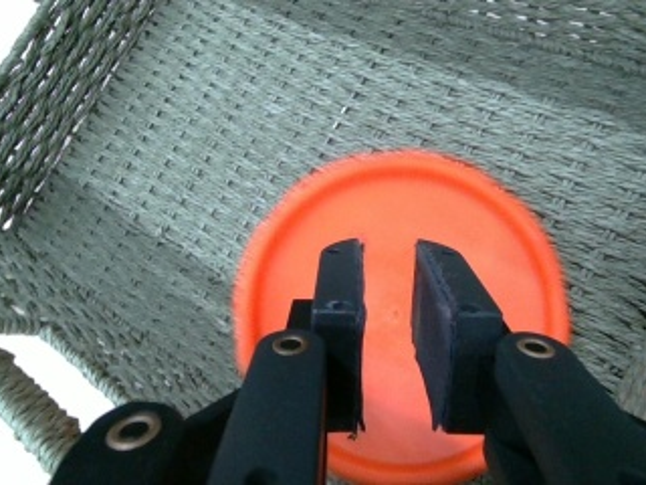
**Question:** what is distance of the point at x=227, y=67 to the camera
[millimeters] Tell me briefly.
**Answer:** Seen from the camera, the point at x=227, y=67 lies at a depth of 301mm.

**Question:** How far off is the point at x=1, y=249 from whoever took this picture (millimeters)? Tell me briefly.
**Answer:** Relative to the camera, the point at x=1, y=249 sits at a depth of 284mm.

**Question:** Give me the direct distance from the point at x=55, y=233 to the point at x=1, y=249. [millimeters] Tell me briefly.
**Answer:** Measured point to point, the point at x=55, y=233 and the point at x=1, y=249 are 38mm apart.

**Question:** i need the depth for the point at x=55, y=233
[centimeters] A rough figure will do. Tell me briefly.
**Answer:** From the lens, the point at x=55, y=233 is about 32cm away.

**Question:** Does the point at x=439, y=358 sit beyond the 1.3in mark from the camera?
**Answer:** Yes

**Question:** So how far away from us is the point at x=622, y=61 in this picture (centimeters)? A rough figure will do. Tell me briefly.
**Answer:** The point at x=622, y=61 appears at a camera distance of 21cm.

